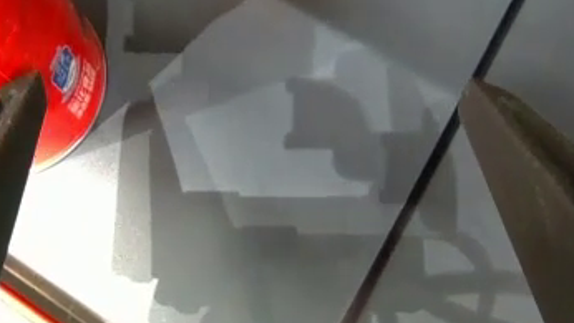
Operator: If I drew a straight line from the spot at pixel <113, 58> to the spot at pixel <5, 62>, how long would it be? Measure in cm. Just the number.
Robot: 8.6
Operator: Distance of the spot at pixel <354, 173> from camera < 30 centimetres? (Y/N)
Robot: Y
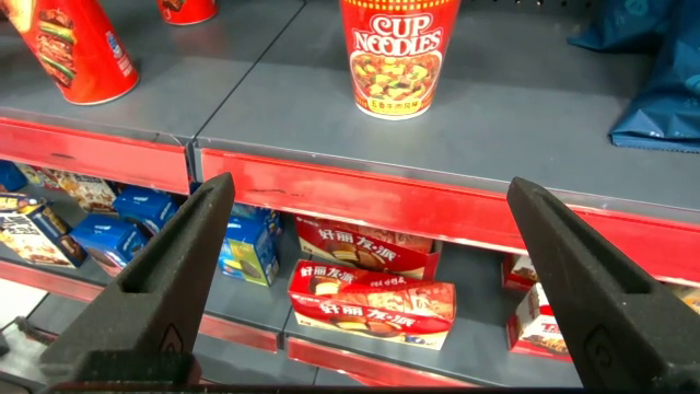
Operator: If I drew a straight line from the spot at pixel <166, 94> to the spot at pixel <106, 328>, how long would it be? Measure in cm. Just the number.
Robot: 32.0
Operator: Distance of the spot at pixel <106, 328> from camera < 4 centimetres? (Y/N)
Robot: N
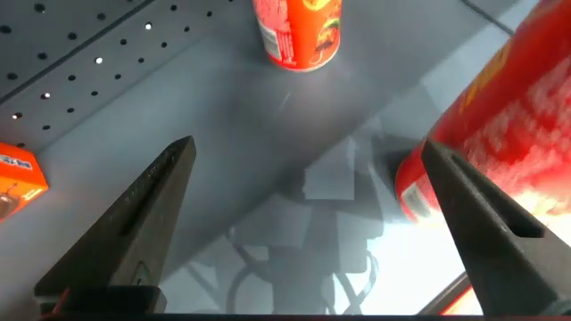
Operator: If I drew a straight line from the spot at pixel <194, 52> to the spot at pixel <273, 219>, how long would it be? Measure in cm. Just the number.
Robot: 17.9
Operator: Distance of the spot at pixel <194, 52> from camera < 70 centimetres? (Y/N)
Robot: Y
